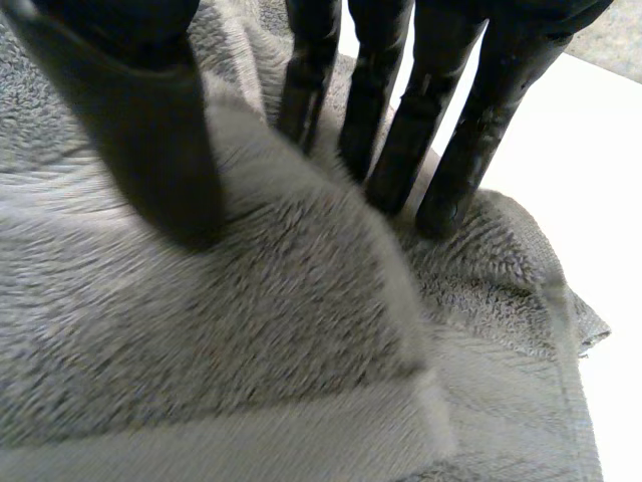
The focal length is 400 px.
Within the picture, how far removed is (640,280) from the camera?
0.347 metres

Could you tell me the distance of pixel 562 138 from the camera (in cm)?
44.6

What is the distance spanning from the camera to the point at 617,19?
52.8cm

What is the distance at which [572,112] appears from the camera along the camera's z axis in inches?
18.73

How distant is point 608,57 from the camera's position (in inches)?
21.66

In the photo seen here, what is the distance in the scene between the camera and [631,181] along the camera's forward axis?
424 mm

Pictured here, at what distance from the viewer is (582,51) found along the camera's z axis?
0.563 m
